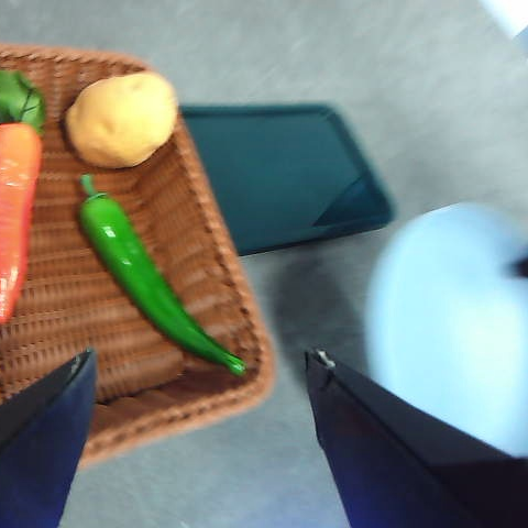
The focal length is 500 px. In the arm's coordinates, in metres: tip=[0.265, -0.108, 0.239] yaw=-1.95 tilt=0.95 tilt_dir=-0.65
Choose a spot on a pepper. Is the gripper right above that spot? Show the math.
Pepper: pixel (105, 222)
Where the gripper would land: (76, 494)
Error right in the picture ≈ -0.008 m, after correcting for the viewing angle (in raw pixels, the point is right of the landing spot)
Error up in the picture ≈ 0.167 m
Picture right, in the arm's axes = (cos(yaw), sin(yaw)) = (cos(-1.95), sin(-1.95)) = (-0.370, -0.929)
Picture up, in the arm's axes = (-sin(yaw), cos(yaw)) = (0.929, -0.370)
Move = error right · picture right + error up · picture up = -0.008 · (-0.370, -0.929) + 0.167 · (0.929, -0.370) = (0.158, -0.054) m
New position = tip + move = (0.265, -0.108) + (0.158, -0.054) = (0.423, -0.162) m
Length of the move = √(0.158² + (-0.054)²) = 0.167 m
Lined up (within 0.02 m)? 0.167 ≥ 0.02, so no
